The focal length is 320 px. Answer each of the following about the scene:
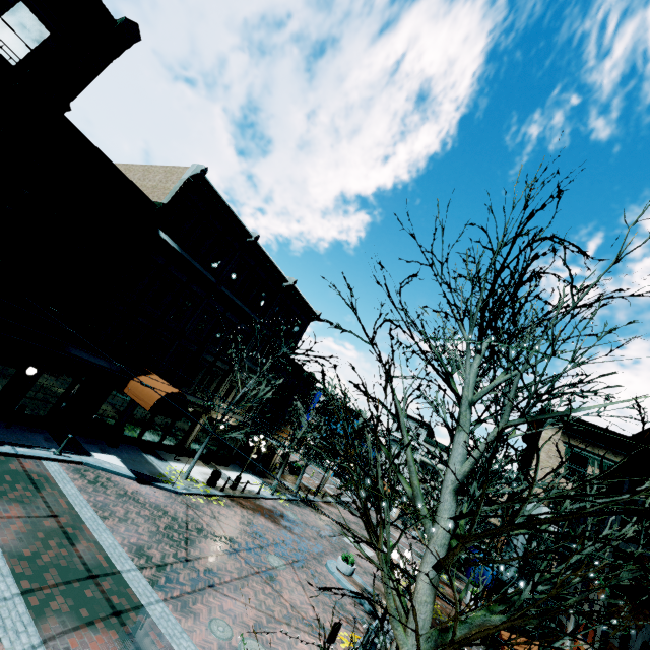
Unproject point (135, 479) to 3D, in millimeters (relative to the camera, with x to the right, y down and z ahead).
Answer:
(-8701, 7115, 14930)

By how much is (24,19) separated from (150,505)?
18023 millimetres

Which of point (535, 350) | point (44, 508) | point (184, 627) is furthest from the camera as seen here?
point (44, 508)

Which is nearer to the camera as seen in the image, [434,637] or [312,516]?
[434,637]

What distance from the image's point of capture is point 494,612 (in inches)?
132

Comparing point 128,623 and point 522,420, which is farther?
point 128,623

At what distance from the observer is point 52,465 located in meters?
12.5

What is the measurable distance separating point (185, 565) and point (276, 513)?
11062 mm

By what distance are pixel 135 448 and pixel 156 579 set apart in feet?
34.6

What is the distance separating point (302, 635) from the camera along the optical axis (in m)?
10.7

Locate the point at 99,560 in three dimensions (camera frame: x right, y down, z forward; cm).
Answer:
(-637, 663, 916)

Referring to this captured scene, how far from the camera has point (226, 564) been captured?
489 inches

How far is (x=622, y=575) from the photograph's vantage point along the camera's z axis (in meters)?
2.77

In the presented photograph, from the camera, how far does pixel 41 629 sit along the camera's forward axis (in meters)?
6.57

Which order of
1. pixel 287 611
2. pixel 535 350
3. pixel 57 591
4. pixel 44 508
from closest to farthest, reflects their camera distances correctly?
pixel 535 350
pixel 57 591
pixel 44 508
pixel 287 611

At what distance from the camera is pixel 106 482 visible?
44.1ft

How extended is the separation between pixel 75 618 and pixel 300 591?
8.83 meters

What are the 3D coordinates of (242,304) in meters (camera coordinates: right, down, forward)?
(-5.62, -1.41, 22.08)

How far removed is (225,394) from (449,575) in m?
22.5

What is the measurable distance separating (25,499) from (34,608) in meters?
4.34

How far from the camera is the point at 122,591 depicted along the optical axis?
8.55 metres

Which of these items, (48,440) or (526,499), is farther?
(48,440)

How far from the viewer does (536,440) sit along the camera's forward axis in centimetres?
274
